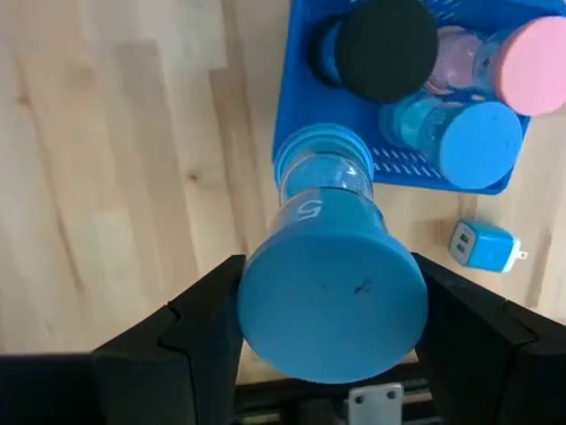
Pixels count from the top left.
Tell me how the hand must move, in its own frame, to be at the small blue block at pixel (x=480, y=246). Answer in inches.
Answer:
In gripper coordinates, the offset from the fingertips to the small blue block at pixel (x=480, y=246) is 5.2 inches to the right, 2.9 inches down and 6.7 inches forward.
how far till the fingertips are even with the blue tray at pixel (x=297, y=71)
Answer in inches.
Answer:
About 5.3 inches.
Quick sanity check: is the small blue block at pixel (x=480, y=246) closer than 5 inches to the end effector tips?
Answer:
no
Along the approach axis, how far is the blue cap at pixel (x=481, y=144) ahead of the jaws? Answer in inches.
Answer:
3.6 inches in the pointing direction.
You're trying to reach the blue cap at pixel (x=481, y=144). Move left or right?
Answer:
I'd say right.
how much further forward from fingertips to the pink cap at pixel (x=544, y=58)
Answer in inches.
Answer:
Approx. 3.7 inches.
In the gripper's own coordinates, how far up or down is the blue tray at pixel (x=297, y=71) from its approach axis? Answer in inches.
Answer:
In the gripper's frame, the vertical correction needed to align with the blue tray at pixel (x=297, y=71) is 2.1 inches up.
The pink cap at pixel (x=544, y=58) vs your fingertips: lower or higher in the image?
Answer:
The pink cap at pixel (x=544, y=58) is higher in the image.
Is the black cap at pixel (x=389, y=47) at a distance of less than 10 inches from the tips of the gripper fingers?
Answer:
yes
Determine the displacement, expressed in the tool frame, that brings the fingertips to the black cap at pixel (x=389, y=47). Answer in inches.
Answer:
Measured from the fingertips in the gripper's own frame, the black cap at pixel (x=389, y=47) lies 1.2 inches to the right, 2.5 inches up and 3.4 inches forward.
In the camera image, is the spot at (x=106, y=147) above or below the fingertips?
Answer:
The spot at (x=106, y=147) appears above the fingertips in the camera image.
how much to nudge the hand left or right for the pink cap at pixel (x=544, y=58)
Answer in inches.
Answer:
Roughly 4.1 inches to the right for the pink cap at pixel (x=544, y=58).
